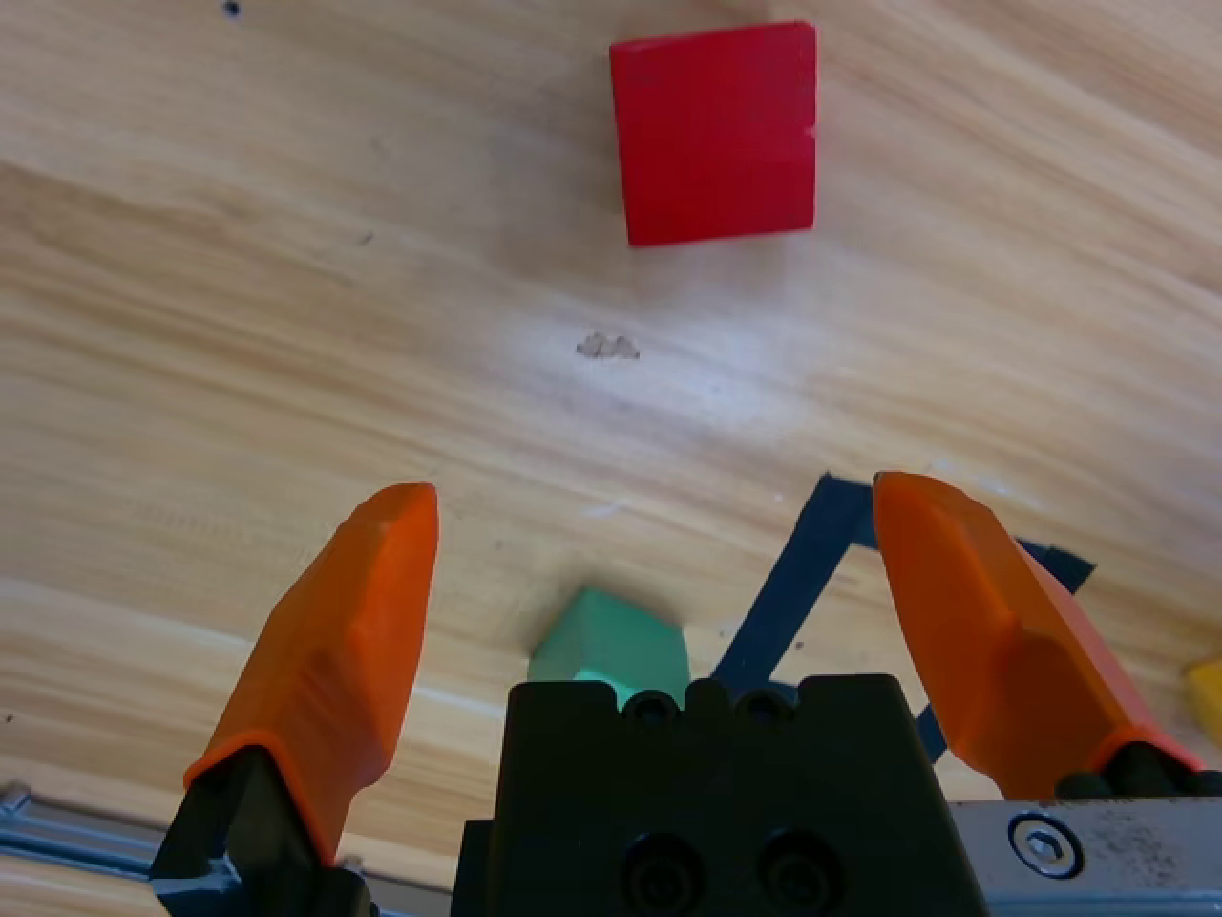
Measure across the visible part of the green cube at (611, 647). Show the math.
Actual size ≈ 4.9 cm
Edges: (549, 630), (689, 670)
Apparent size = √((689 − 549)² + (670 − 630)²) = 146 px
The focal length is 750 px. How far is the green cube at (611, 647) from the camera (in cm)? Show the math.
Distance from the camera = focal length × actual size / apparent size = 750 × 4.9 / 146 = 25.2 cm
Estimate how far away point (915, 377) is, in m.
0.22
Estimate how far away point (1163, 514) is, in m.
0.24
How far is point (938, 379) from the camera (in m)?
0.22
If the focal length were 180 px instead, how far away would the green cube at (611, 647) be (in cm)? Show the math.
Distance from the camera = focal length × actual size / apparent size = 180 × 4.9 / 146 = 6.0 cm
